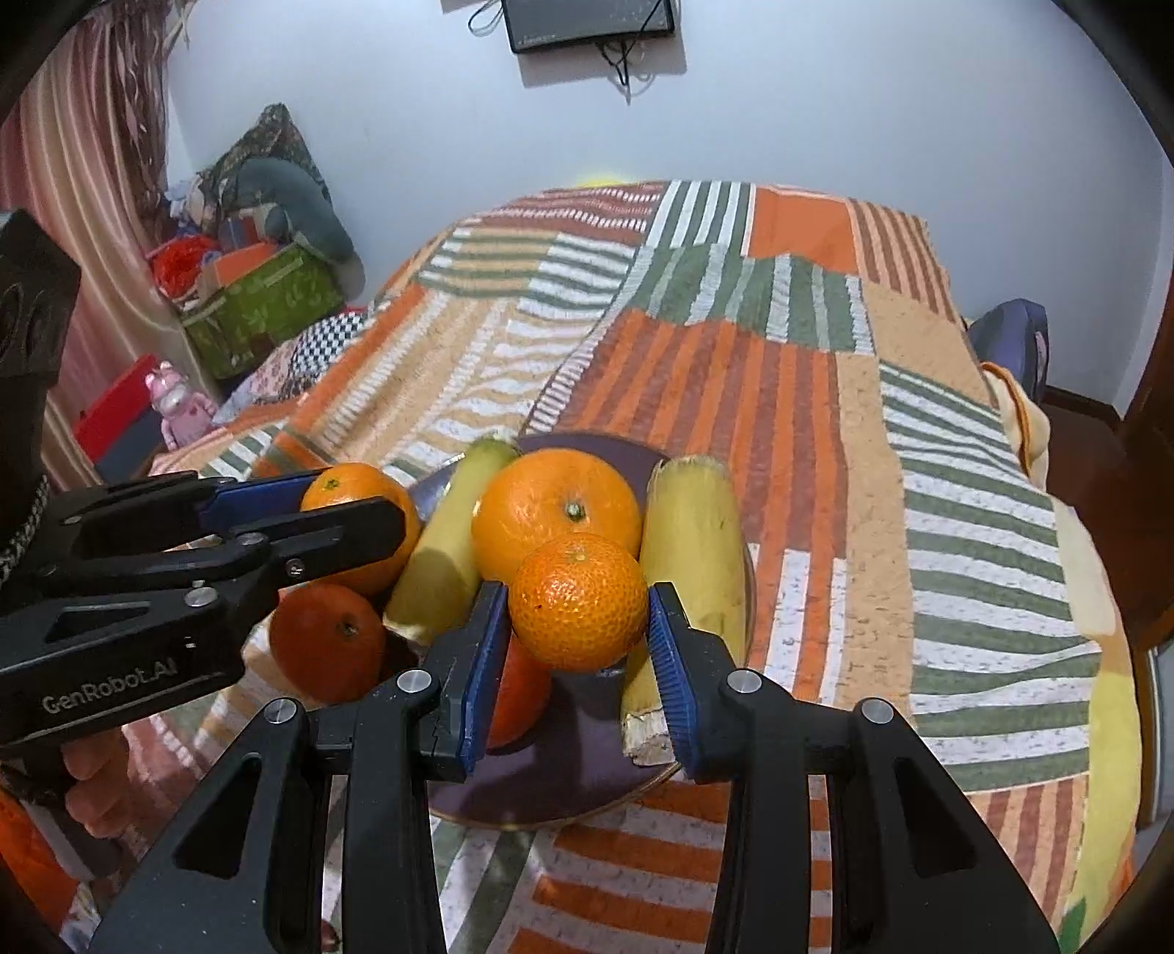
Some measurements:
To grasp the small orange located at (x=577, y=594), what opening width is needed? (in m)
0.03

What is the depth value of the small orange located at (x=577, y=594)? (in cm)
10

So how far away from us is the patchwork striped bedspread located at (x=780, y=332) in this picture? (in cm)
30

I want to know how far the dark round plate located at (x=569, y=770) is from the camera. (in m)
0.13

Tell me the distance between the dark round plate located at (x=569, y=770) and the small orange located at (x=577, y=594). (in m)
0.08

